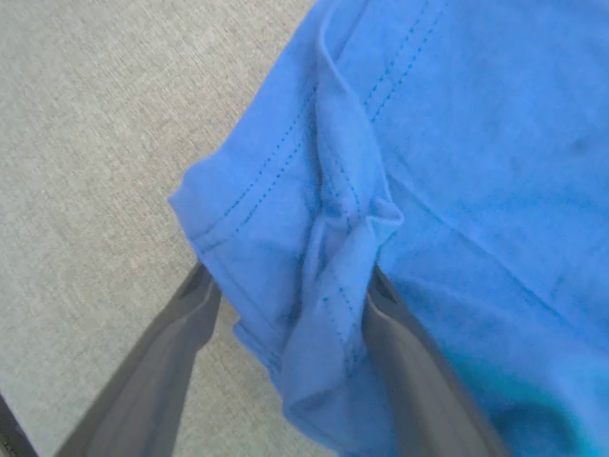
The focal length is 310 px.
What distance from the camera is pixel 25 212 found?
0.400 ft

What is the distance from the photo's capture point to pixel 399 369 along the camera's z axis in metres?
0.072

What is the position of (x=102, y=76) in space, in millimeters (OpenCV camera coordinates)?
(-89, -67, 129)

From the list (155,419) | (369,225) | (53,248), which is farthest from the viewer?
(53,248)

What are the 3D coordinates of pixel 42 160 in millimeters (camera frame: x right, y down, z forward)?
(-113, -29, 124)

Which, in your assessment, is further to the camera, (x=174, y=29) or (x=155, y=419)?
(x=174, y=29)

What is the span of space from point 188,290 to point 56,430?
0.313ft

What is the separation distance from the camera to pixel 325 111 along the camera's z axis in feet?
0.321

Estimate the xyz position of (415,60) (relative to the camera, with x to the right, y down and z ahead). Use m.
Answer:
(0.037, -0.056, 0.107)

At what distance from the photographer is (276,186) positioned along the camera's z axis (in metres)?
0.098

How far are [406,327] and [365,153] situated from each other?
53 mm

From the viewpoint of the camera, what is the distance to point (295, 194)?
0.100 meters

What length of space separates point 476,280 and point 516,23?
0.092 meters

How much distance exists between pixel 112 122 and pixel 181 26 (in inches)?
2.08

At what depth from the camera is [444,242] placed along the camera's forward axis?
11.3 centimetres

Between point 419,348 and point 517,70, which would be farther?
point 517,70

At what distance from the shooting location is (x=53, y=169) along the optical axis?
12.3 cm

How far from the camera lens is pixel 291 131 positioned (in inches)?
3.95

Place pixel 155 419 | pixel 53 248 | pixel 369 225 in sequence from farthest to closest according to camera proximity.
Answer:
pixel 53 248 > pixel 369 225 > pixel 155 419

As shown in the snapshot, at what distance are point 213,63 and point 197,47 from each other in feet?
0.036

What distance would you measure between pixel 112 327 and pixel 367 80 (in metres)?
0.130

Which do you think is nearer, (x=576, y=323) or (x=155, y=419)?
(x=155, y=419)

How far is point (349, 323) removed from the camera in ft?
0.275
